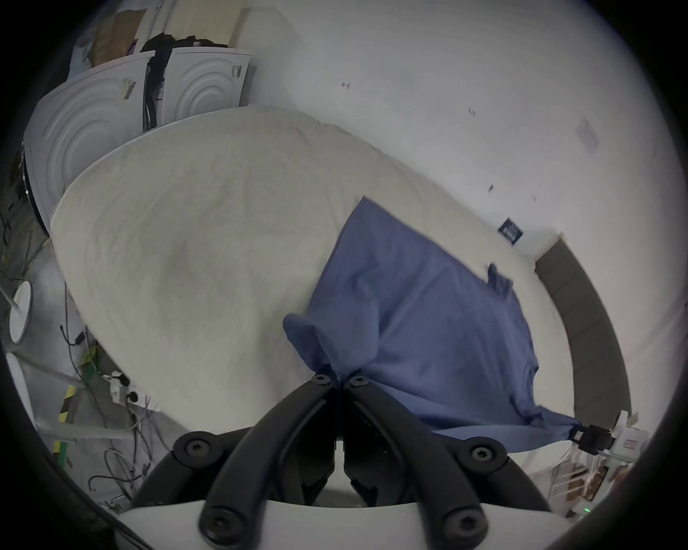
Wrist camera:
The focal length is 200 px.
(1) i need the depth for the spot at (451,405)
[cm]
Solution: The depth is 24.2 centimetres.
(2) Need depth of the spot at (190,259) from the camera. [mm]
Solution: Depth: 225 millimetres.
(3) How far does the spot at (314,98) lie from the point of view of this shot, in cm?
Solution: Close to 86.0 centimetres.
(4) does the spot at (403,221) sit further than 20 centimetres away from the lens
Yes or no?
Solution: Yes
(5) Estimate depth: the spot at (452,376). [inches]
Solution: It's roughly 11.0 inches from the lens.
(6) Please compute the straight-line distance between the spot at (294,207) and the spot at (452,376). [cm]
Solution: They're about 40.7 centimetres apart.
